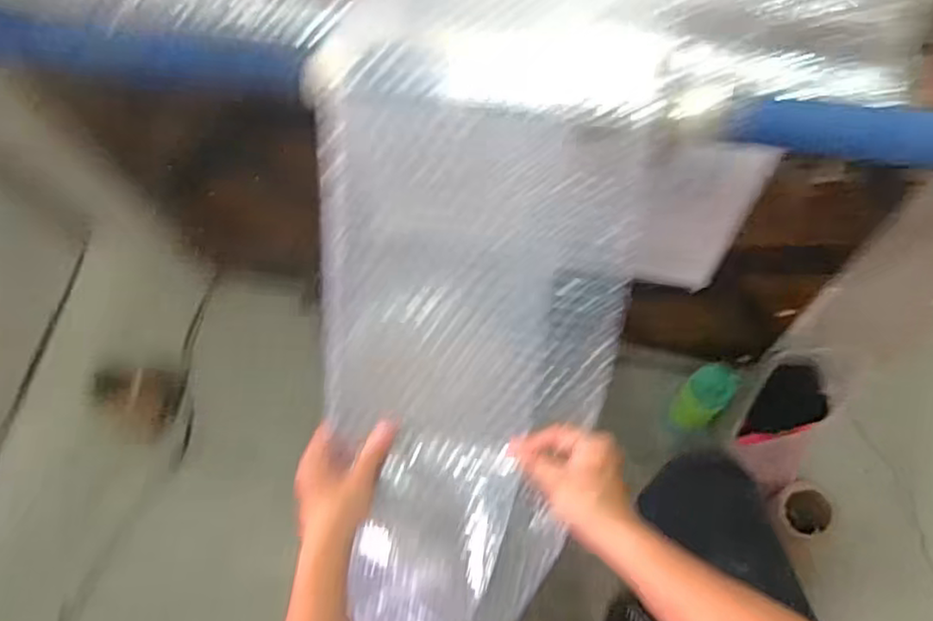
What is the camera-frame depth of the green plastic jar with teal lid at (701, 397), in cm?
110.9
